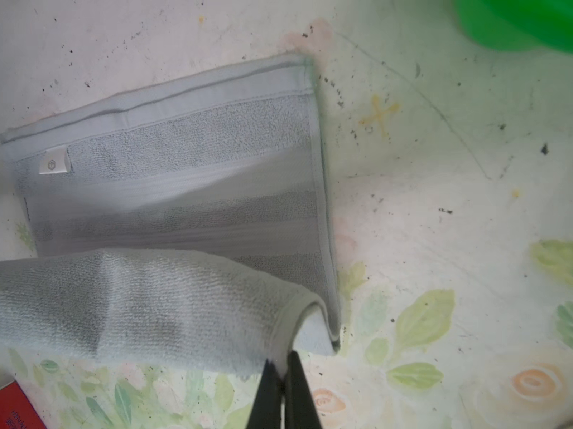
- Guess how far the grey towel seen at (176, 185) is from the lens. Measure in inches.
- Close to 8.4 inches.
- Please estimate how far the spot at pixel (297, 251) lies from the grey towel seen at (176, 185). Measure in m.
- It comes to 0.121 meters.
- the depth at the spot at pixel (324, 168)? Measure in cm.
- It's about 18.0 centimeters away.
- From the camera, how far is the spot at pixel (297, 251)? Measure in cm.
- About 19.3 centimeters from the camera.
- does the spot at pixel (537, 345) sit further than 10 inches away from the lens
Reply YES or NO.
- NO.
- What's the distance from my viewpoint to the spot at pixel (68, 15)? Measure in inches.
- Roughly 8.6 inches.
